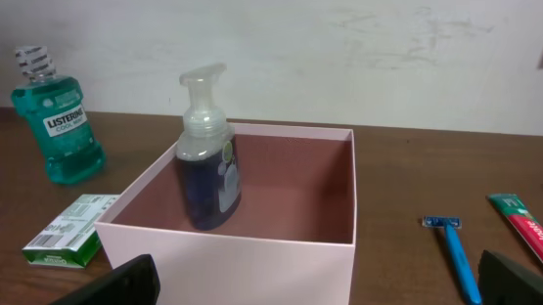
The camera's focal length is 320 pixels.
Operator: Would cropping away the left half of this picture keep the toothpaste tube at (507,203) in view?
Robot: yes
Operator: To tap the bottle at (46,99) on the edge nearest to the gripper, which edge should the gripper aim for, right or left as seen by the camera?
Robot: right
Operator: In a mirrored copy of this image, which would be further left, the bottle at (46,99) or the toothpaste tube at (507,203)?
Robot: the toothpaste tube
